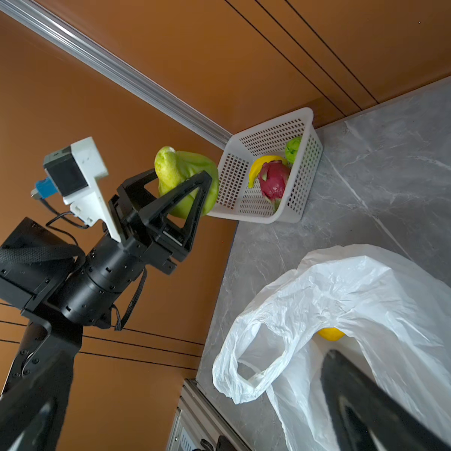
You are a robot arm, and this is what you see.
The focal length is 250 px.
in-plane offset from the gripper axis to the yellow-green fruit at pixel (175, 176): 1.7 cm left, 1.0 cm up
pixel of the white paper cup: white paper cup not visible
